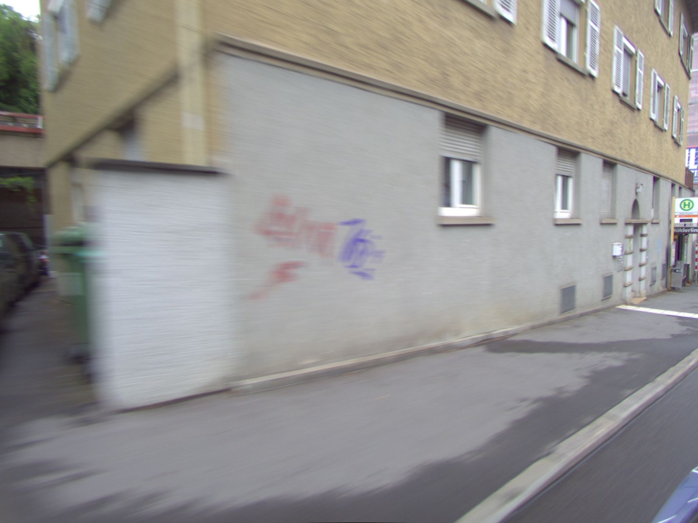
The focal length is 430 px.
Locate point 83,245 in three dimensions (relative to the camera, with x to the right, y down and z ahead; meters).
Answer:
(-2.12, -0.13, 3.52)

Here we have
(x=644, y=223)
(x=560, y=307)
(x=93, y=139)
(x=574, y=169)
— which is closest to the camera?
(x=93, y=139)

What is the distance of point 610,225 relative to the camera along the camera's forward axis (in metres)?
10.6

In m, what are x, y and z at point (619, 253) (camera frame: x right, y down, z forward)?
(6.95, -0.21, 10.99)

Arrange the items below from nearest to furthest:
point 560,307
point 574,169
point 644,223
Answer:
point 560,307 → point 574,169 → point 644,223

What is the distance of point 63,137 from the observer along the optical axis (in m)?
9.32

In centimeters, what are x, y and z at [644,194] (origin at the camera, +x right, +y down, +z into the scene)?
(891, -195, 1286)

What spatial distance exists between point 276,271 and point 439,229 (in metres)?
2.60

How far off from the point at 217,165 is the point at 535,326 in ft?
20.7

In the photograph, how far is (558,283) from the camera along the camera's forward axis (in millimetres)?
8553

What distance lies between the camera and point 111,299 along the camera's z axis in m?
3.35

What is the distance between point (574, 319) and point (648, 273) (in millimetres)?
7018

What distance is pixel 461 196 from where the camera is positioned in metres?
7.02

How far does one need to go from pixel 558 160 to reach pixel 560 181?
44cm

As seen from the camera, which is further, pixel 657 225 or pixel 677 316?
pixel 657 225

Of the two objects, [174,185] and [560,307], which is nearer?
[174,185]

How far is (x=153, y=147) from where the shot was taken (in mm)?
5218

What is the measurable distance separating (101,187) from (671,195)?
18.9m

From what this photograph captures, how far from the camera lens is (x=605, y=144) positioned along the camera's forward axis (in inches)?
398

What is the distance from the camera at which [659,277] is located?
1470 centimetres

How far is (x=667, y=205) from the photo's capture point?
15365 millimetres

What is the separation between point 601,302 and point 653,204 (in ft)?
19.1

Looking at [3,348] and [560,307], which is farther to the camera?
[560,307]
